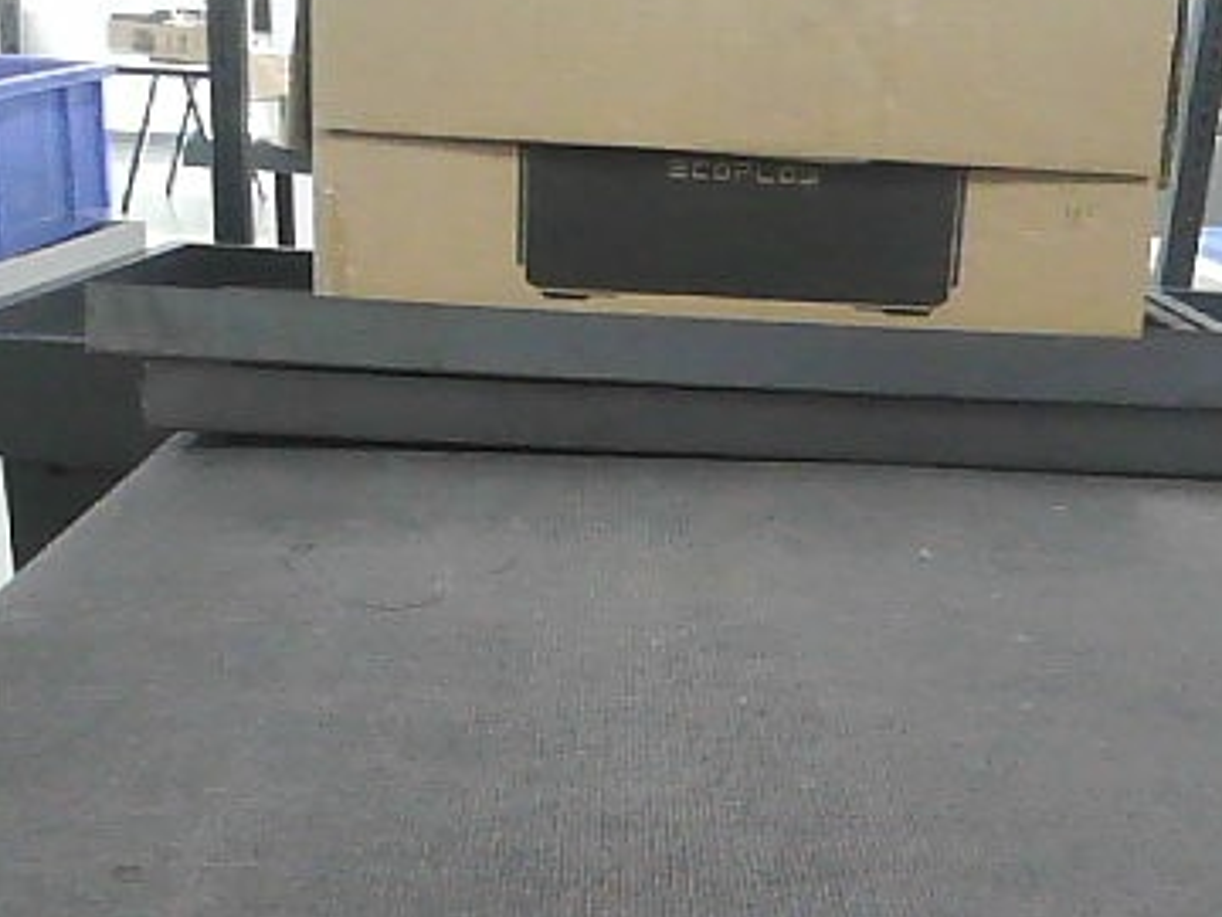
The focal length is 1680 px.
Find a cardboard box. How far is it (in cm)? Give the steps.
Pixel: (426, 219)
Endpoints: (728, 317), (735, 158)
Span in the image = √((735 - 728)² + (317 - 158)²) = 159 px
Real span ≈ 8.3 cm
Depth = focal length · real span / span in the image = 1680 · 8.3 / 159 = 87.7 cm
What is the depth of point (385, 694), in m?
0.599
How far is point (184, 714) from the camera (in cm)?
57.5
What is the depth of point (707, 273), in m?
0.916
